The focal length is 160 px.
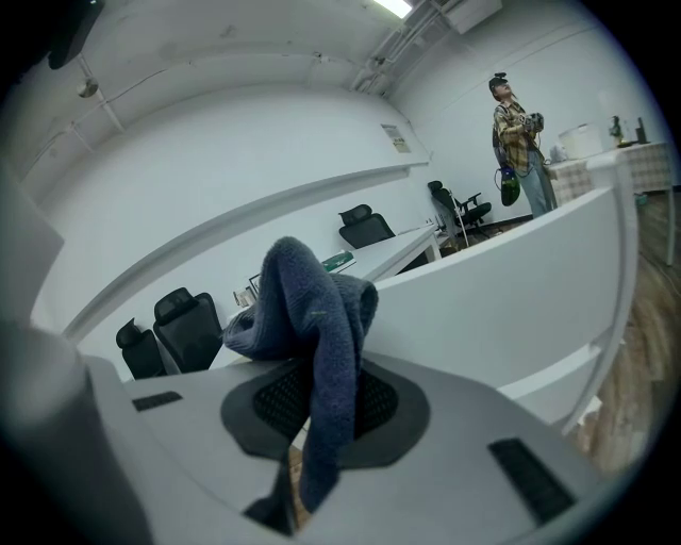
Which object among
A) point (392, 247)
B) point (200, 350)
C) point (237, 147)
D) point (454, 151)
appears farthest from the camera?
point (454, 151)

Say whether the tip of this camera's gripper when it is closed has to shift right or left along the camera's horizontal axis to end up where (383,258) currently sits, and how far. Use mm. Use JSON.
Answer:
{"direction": "right", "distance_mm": 172}

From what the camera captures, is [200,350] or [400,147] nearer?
[200,350]

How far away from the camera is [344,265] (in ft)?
2.335

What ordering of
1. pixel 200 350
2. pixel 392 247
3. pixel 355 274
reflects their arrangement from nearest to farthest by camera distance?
1. pixel 355 274
2. pixel 392 247
3. pixel 200 350

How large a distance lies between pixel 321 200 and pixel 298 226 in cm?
36.7

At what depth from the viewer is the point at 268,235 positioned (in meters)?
1.276

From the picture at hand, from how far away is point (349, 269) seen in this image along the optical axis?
25.94 inches

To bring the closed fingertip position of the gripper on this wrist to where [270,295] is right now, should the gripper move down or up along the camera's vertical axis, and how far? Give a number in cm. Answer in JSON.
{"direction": "up", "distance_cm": 4.3}

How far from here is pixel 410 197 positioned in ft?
6.725

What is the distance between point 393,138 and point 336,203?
62.27 inches

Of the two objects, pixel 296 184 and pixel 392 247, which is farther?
pixel 296 184

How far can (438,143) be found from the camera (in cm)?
195.7

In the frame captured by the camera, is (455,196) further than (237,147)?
Yes

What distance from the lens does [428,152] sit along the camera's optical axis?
219.7 cm

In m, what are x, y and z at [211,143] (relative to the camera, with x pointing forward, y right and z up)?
(0.950, -1.060, 1.103)

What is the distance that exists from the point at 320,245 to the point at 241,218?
2.378 feet

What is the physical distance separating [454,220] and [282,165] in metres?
2.412

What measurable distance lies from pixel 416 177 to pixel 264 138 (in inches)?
85.66

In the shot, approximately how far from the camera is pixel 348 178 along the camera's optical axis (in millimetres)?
1612

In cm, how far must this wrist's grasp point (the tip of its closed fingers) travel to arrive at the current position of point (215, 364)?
41.5

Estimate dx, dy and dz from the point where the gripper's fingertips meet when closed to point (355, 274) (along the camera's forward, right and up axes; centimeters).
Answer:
(41.5, 7.4, 4.6)

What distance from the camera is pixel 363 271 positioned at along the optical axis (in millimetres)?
498

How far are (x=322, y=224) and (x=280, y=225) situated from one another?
39.4cm

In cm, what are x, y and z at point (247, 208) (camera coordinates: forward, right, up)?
(113.9, -69.4, 50.6)

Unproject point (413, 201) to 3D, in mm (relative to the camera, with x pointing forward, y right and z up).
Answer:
(2068, 1117, 1004)

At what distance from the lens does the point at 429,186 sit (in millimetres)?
2206
